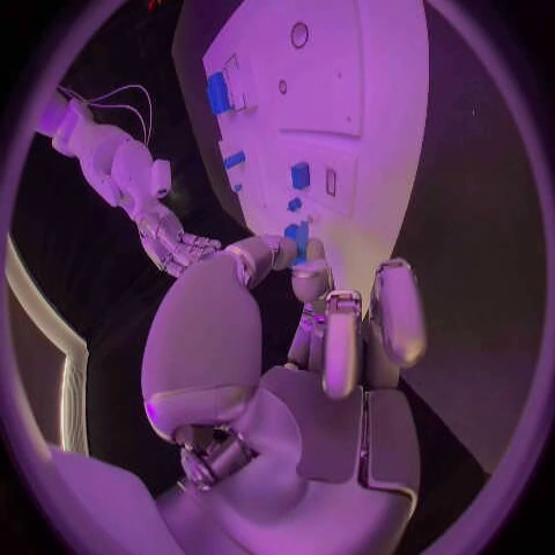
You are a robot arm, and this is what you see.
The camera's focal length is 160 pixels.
When the surface at (235, 127) and the surface at (337, 174) are compared by distance to the camera, the closer is the surface at (337, 174).
The distance between the lens and the surface at (372, 226) is 136 mm.
The distance between the camera and the surface at (347, 207) comes out to 145 mm.
The surface at (384, 152) and the surface at (372, 226) are 59 mm apart.
